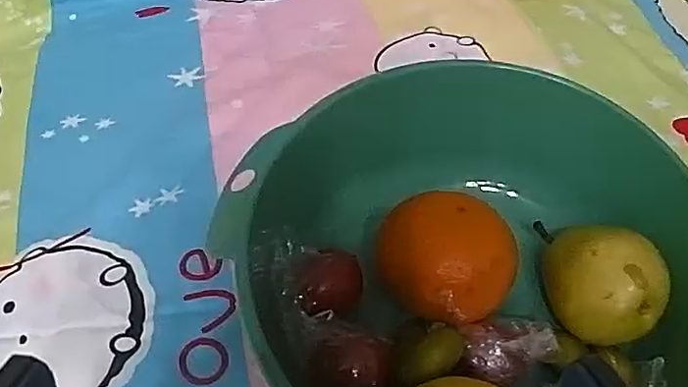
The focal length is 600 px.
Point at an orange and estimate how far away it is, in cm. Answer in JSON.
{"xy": [447, 257], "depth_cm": 24.9}
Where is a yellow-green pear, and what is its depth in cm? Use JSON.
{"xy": [606, 285], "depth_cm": 23.6}
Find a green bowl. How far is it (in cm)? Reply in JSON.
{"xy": [510, 118], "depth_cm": 28.9}
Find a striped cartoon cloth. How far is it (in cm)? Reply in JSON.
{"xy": [118, 98], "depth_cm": 37.3}
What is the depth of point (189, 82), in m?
0.379
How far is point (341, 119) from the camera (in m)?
0.267
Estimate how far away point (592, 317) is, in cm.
24.1
